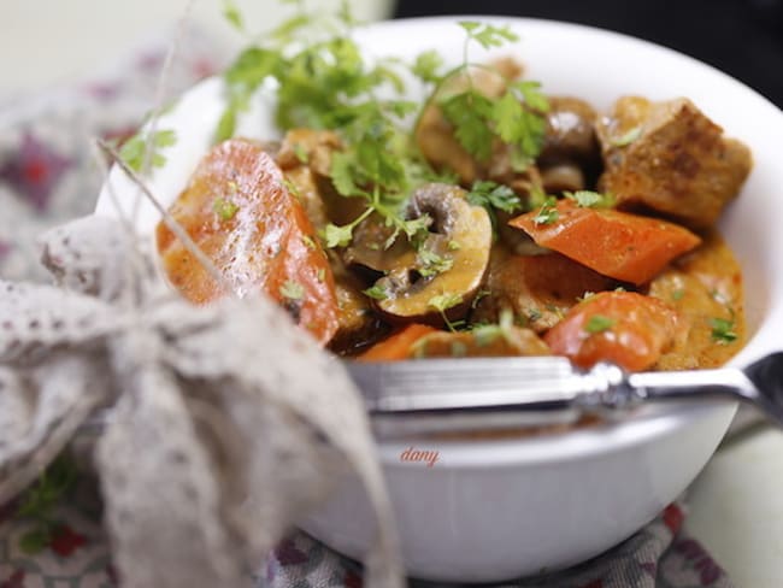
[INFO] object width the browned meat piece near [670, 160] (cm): 3.8
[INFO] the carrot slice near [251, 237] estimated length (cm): 4.9
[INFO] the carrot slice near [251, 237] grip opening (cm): 3.3
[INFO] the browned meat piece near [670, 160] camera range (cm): 34.4
